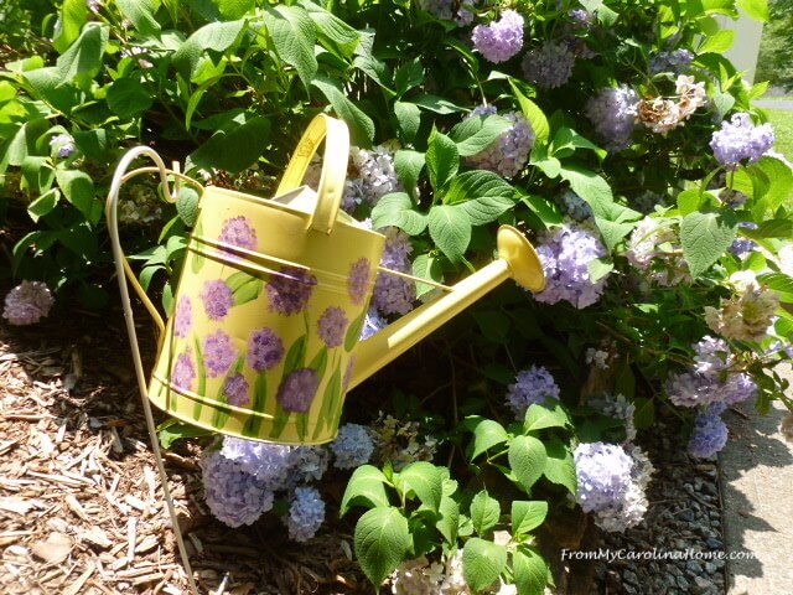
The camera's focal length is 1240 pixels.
Could you estimate how far the watering can handle at (328, 167) is from the camera? A rough figure will do.
Answer:
Measured from the camera, the watering can handle at (328, 167) is 4 feet away.
What distance is the yellow watering can from the camera at? A rough figure will do.
Answer:
The distance from the camera to the yellow watering can comes out to 4 feet.
whether the watering can spout is farther from the viewer than the blue hydrangea bloom at (570, 267)
Answer:
No
how far apart the watering can spout at (450, 305) and the blue hydrangea bloom at (570, 267)
A rough figure will do.
Answer:
A straight line from the watering can spout at (450, 305) to the blue hydrangea bloom at (570, 267) would be 1 foot long.
Which is the more distant of the purple hydrangea bloom at (393, 284) and the spot at pixel (445, 403)?
Answer:
Out of the purple hydrangea bloom at (393, 284) and the spot at pixel (445, 403), the one further from the camera is the spot at pixel (445, 403).
When you look at this photo, can you tell me which of the two, the spot at pixel (368, 495) or the spot at pixel (679, 39), is positioned farther away from the camera that took it?
Answer:
Of the pair the spot at pixel (368, 495) and the spot at pixel (679, 39), the one farther out is the spot at pixel (679, 39).
In this picture, how far from the camera is the spot at pixel (284, 113)? A rough figure will do.
Answer:
Measured from the camera, the spot at pixel (284, 113) is 6 feet away.
dist the watering can handle at (328, 167) to the spot at pixel (445, 403)? A rough figure will do.
Answer:
The Euclidean distance from the watering can handle at (328, 167) to the spot at pixel (445, 403) measures 3 feet.
